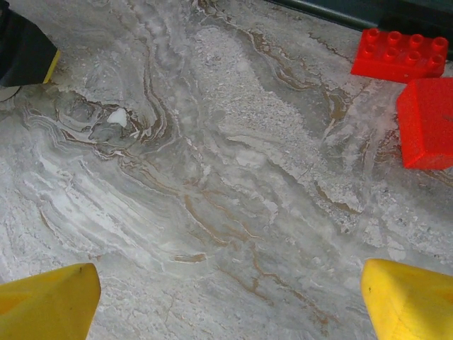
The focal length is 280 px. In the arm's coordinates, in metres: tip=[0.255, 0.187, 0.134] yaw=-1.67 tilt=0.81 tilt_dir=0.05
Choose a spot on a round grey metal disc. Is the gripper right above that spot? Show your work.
Round grey metal disc: at (5, 95)
Going straight down, the gripper lands at: (256, 274)
Error right in the picture: about -0.255 m
Error up in the picture: about 0.183 m
Picture right, in the arm's axes = (cos(yaw), sin(yaw)) = (cos(-1.67), sin(-1.67)) = (-0.099, -0.995)
Picture up, in the arm's axes = (-sin(yaw), cos(yaw)) = (0.995, -0.099)
Move = error right * picture right + error up * picture up = -0.255 * (-0.099, -0.995) + 0.183 * (0.995, -0.099) = (0.207, 0.236) m
New position = tip + move = (0.255, 0.187) + (0.207, 0.236) = (0.462, 0.423) m
Length of the move = sqrt(0.207^2 + 0.236^2) = 0.314 m
Lined up (within 0.02 m)? 0.314 >= 0.02, so no
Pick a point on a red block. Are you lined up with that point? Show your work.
Red block: at (393, 56)
Going straight down, the gripper lands at: (256, 274)
Error right in the picture: about 0.118 m
Error up in the picture: about 0.156 m
Picture right, in the arm's axes = (cos(yaw), sin(yaw)) = (cos(-1.67), sin(-1.67)) = (-0.099, -0.995)
Picture up, in the arm's axes = (-sin(yaw), cos(yaw)) = (0.995, -0.099)
Move = error right * picture right + error up * picture up = 0.118 * (-0.099, -0.995) + 0.156 * (0.995, -0.099) = (0.144, -0.133) m
New position = tip + move = (0.255, 0.187) + (0.144, -0.133) = (0.399, 0.054) m
Length of the move = sqrt(0.144^2 + (-0.133)^2) = 0.196 m
Lined up (within 0.02 m)? 0.196 >= 0.02, so no
